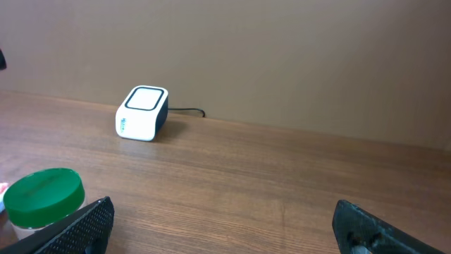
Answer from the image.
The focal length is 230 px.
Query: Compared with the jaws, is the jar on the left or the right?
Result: Left
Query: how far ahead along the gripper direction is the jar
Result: 10.1 centimetres
